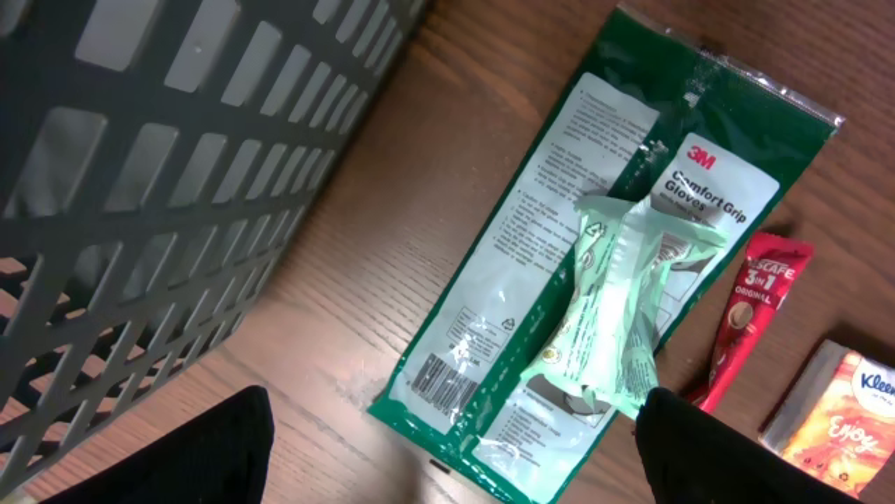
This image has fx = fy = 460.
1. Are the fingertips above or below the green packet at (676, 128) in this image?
Below.
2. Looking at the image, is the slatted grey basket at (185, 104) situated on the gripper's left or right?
Left.
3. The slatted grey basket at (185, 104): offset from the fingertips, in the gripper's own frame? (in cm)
6.6 centimeters left, 5.6 centimeters up, 4.9 centimeters forward.
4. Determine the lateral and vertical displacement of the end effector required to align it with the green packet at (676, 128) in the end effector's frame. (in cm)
13.1 centimeters right, 2.2 centimeters up.
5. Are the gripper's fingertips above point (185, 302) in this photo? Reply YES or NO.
NO.
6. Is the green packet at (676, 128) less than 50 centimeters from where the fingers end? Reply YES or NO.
YES.
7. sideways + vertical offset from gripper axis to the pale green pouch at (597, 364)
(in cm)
8.1 centimeters right, 9.0 centimeters down.
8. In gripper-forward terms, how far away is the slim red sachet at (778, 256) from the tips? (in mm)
About 159 millimeters.
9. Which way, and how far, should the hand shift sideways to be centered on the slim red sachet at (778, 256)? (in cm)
18.8 centimeters right.
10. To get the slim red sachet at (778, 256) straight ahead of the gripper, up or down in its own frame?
Down.
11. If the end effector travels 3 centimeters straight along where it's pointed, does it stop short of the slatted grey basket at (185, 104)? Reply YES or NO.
YES.
